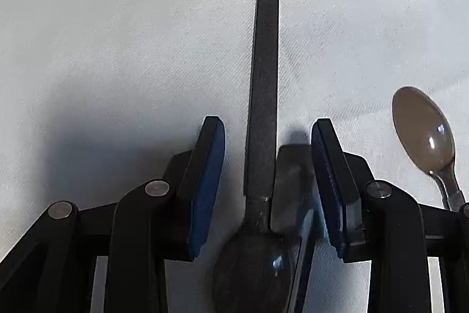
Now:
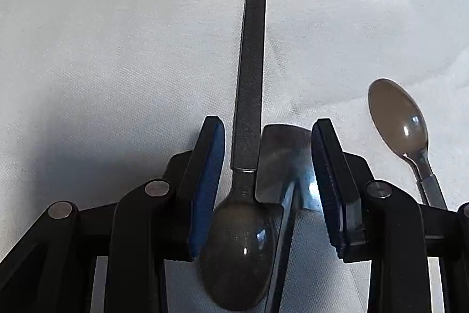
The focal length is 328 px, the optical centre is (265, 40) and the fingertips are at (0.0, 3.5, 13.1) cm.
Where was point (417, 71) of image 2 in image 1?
[442, 76]
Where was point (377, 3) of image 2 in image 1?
[397, 2]
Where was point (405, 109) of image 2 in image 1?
[430, 118]
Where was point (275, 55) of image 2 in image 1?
[290, 65]
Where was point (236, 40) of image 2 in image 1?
[247, 49]
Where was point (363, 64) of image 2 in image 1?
[385, 71]
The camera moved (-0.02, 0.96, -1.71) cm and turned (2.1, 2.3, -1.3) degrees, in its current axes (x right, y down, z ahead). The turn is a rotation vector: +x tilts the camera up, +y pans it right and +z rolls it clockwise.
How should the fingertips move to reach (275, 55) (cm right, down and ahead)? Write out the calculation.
Same point in image 1: (290, 65)
Lens distortion: small
Without the rotation = (290, 65) rotated by (-2.1, -2.3, 1.3) degrees = (276, 77)
Parallax in y = 77 - 55 = 22 px
Pixels from centre = 77 - 40 = 37 px
Depth = (focal length × move down - pixels from centre × move ahead) / parallax = (328 × 0.96 - 37 × (-1.71)) / 22 = (314.88 - (-63.27)) / 22 = 378.15 / 22 = 17.2 cm
Right of the camera = (x - centre x) × depth / focal length = (275 - 265) × 17.2 / 328 = 0.5 cm
Down from the camera = (y - centre y) × depth / focal length = (55 - 40) × 17.2 / 328 = 0.8 cm
From the fingertips = (right, down, depth) - fingertips = (0.5, 0.8, 17.2) - (0.0, 3.5, 13.1) = (0.5, -2.7, 4.1) cm
Would the fingertips close on that exact spot? no
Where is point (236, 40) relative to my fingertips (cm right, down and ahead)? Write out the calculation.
Same point in image 1: (247, 49)
Lens distortion: small
Without the rotation = (247, 49) rotated by (-2.1, -2.3, 1.3) degrees = (233, 61)
Parallax in y = 61 - 40 = 21 px
Pixels from centre = 61 - 40 = 21 px
Depth = (focal length × move down - pixels from centre × move ahead) / parallax = (328 × 0.96 - 21 × (-1.71)) / 21 = (314.88 - (-35.91)) / 21 = 350.79 / 21 = 16.7 cm
Right of the camera = (x - centre x) × depth / focal length = (236 - 265) × 16.7 / 328 = -1.5 cm
Down from the camera = (y - centre y) × depth / focal length = (40 - 40) × 16.7 / 328 = 0.0 cm
From the fingertips = (right, down, depth) - fingertips = (-1.5, 0.0, 16.7) - (0.0, 3.5, 13.1) = (-1.5, -3.5, 3.6) cm
Would the fingertips close on that exact spot? no
